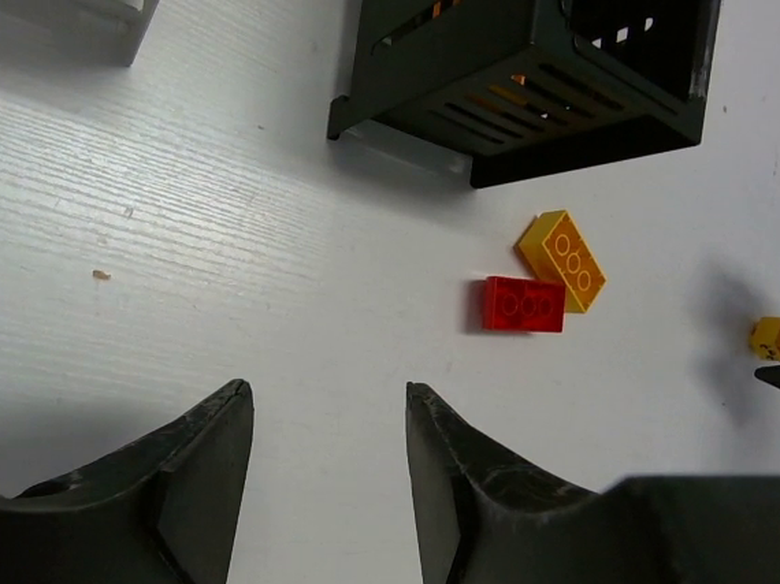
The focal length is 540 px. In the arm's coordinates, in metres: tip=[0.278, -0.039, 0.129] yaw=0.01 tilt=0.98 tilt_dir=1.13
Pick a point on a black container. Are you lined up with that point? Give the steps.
Black container: pixel (538, 88)
Spot straight below the gripper: (199, 360)
Error right in the image ≈ 0.104 m
Error up in the image ≈ 0.112 m
Image right, in the arm's axes = (cos(yaw), sin(yaw)) = (cos(0.01), sin(0.01)) = (1.000, 0.010)
Image up, in the arm's axes = (-sin(yaw), cos(yaw)) = (-0.010, 1.000)
Move = error right * image right + error up * image up = 0.104 * (1.000, 0.010) + 0.112 * (-0.010, 1.000) = (0.103, 0.113) m
New position = tip + move = (0.278, -0.039) + (0.103, 0.113) = (0.381, 0.074) m
Distance to move = sqrt(0.103^2 + 0.113^2) = 0.153 m
Lined up (within 0.02 m)? 0.153 >= 0.02, so no
